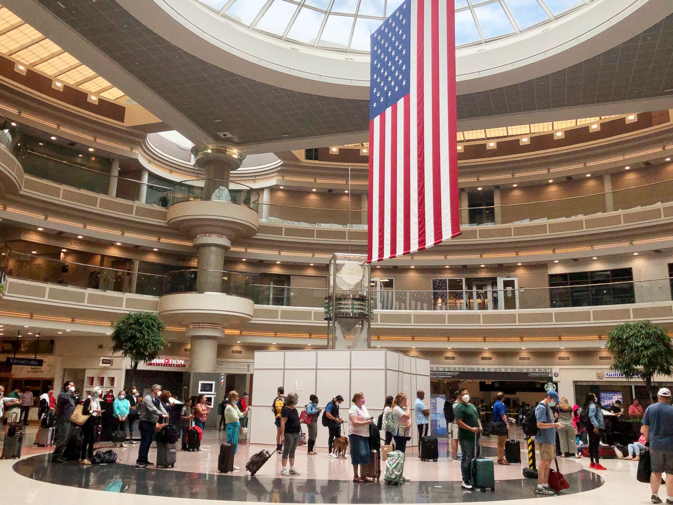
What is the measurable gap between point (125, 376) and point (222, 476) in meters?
17.0

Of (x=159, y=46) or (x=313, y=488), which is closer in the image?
(x=313, y=488)

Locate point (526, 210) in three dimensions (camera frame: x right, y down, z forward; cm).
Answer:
(957, -212, 2953)

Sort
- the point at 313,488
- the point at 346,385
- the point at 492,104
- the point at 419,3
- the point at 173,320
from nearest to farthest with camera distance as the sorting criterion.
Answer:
the point at 313,488 → the point at 419,3 → the point at 346,385 → the point at 492,104 → the point at 173,320

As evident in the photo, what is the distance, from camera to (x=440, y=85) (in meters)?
11.9

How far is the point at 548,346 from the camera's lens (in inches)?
1035

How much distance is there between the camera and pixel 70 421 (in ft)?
39.1

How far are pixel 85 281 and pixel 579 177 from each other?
80.3 ft

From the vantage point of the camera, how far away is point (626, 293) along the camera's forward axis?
2431 centimetres

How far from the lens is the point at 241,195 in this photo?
26783mm

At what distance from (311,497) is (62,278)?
17506 mm

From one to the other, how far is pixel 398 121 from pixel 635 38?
341 inches

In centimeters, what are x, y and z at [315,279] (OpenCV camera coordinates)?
(-113, 145, 3101)

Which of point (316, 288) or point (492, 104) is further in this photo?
point (316, 288)

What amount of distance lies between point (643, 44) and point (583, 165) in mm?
13499

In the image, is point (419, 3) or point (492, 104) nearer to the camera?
point (419, 3)

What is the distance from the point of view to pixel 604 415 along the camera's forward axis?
1726cm

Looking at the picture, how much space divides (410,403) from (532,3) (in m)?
12.9

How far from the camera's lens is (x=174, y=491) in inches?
345

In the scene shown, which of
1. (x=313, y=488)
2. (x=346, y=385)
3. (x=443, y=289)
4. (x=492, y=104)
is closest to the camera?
(x=313, y=488)

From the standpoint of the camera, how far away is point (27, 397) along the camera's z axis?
2150 cm

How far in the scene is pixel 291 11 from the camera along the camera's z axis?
19.2 m

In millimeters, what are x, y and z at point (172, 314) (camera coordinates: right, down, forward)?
(-6867, 2614, 24378)
